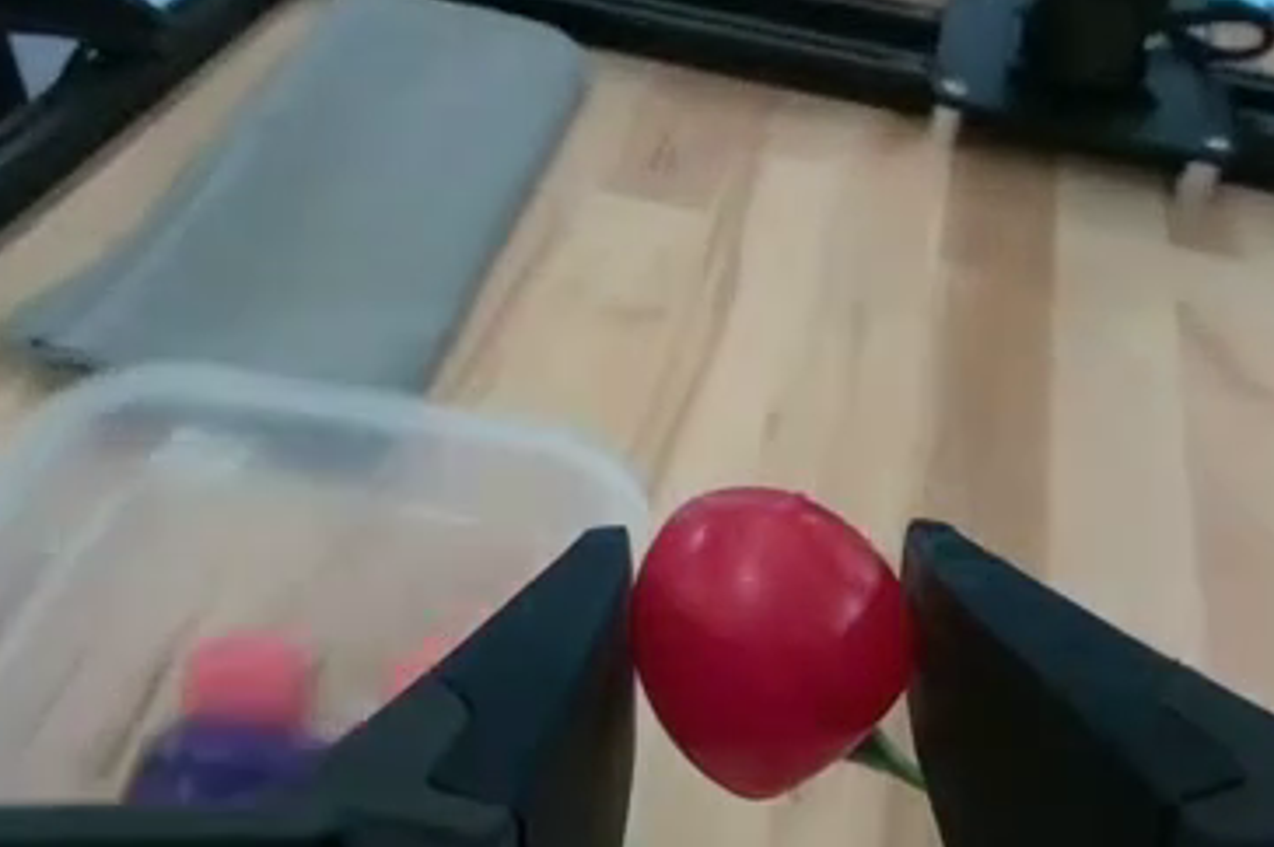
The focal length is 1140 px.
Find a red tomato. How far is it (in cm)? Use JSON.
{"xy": [768, 596], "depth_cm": 8.9}
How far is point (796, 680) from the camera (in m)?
0.088
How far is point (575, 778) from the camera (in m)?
0.071
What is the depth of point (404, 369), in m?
0.347
